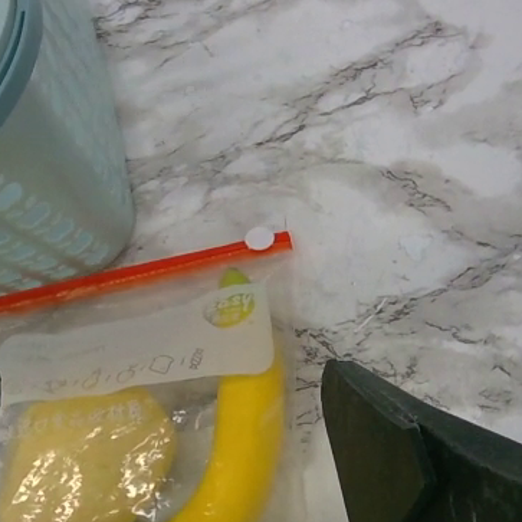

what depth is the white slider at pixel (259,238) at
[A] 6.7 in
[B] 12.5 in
[B] 12.5 in
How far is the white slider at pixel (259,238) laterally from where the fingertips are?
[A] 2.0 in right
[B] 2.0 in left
[A] 2.0 in right
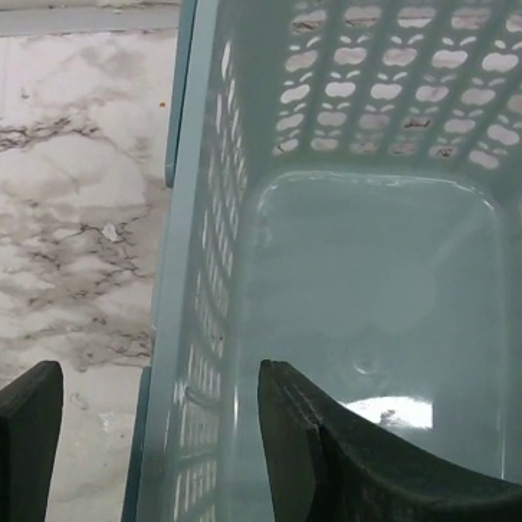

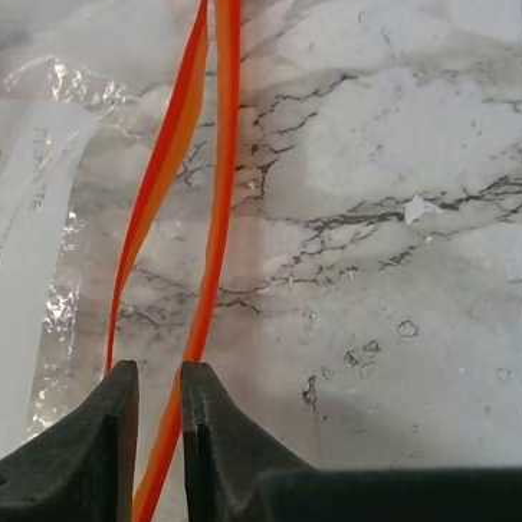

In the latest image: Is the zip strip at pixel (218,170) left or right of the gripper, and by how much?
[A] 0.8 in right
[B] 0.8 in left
[A] 0.8 in right
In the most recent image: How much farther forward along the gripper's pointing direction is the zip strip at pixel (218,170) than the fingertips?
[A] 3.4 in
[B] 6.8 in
[A] 3.4 in
